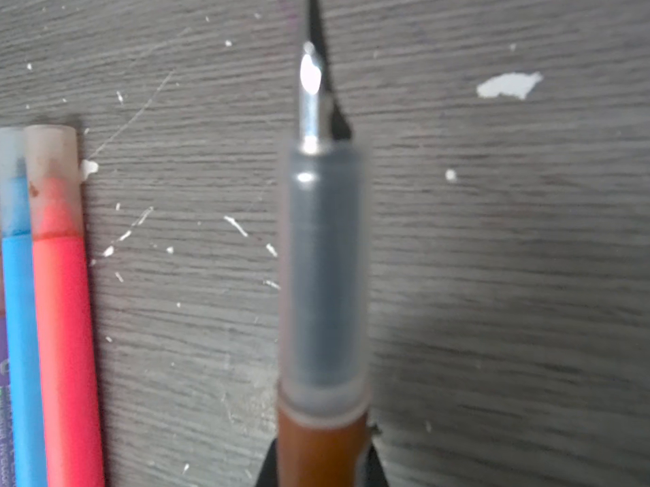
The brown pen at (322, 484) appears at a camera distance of 0.059 meters.
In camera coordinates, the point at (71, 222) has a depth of 0.152 meters.
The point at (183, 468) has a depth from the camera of 0.146 meters.
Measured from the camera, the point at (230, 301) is 0.135 meters away.
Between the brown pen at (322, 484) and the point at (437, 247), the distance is 0.063 meters.
